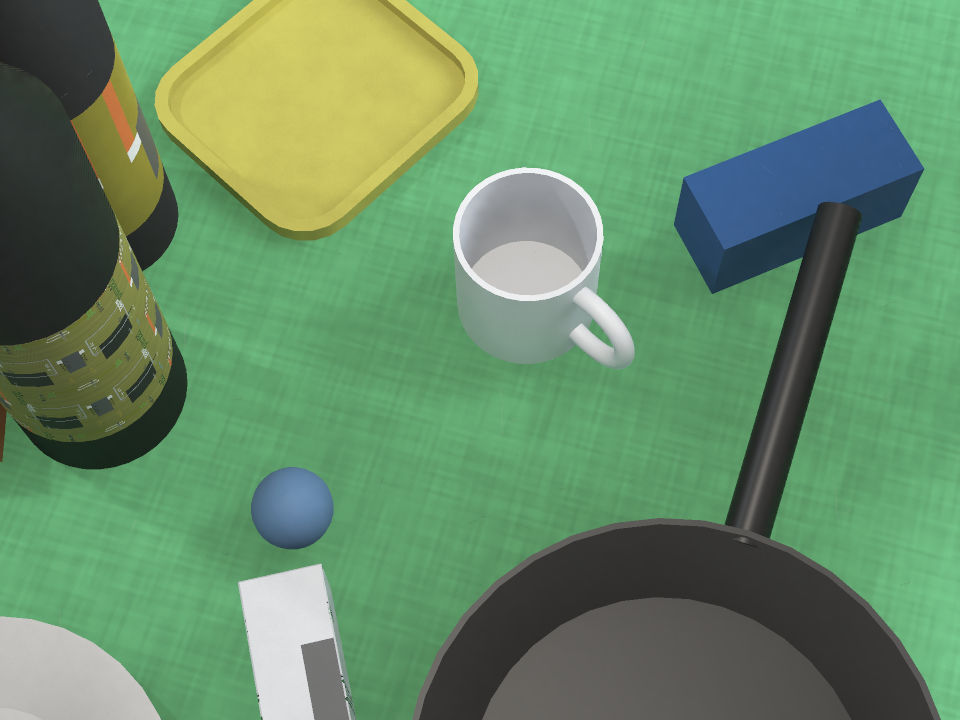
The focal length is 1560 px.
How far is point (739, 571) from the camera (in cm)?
73.7
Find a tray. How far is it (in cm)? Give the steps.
Pixel: (316, 105)
Edge pixels: (218, 182), (414, 7)
Size in pixels = √((414 - 218)² + (182 - 7)²) = 263 px
True size ≈ 15.2 cm
Depth = focal length × true size / size in pixels = 1560 × 15.2 / 263 = 90.2 cm
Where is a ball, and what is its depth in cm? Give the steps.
Pixel: (292, 508)
Edge pixels: (255, 490), (328, 526)
Size in pixels = √((328 - 255)² + (526 - 490)²) = 81 px
True size ≈ 3.9 cm
Depth = focal length × true size / size in pixels = 1560 × 3.9 / 81 = 75.1 cm
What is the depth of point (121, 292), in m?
0.673
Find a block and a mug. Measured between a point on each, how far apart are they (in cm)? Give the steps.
Block: pixel (786, 190), depth ≈ 78.9 cm
Mug: pixel (534, 256), depth ≈ 82.8 cm
Gap in the image plane ≈ 12.9 cm
Depth gap = 82.8 - 78.9 = 3.9 cm
Distance = √(gap in the image plane² + depth gap²) = √(12.9² + 3.9²) = 13.5 cm
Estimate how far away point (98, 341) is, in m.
0.676
